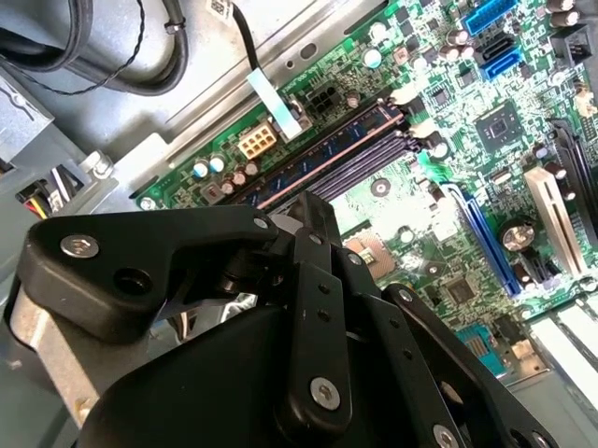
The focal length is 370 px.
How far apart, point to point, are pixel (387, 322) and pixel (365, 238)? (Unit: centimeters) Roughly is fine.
15 cm.
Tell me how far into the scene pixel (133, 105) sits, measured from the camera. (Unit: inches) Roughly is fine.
8 in.
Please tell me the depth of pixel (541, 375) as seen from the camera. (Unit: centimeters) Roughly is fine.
25 cm.
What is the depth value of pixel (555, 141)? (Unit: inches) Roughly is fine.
8 in.
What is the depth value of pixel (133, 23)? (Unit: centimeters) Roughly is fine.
19 cm.
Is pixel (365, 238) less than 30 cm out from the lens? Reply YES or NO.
YES.
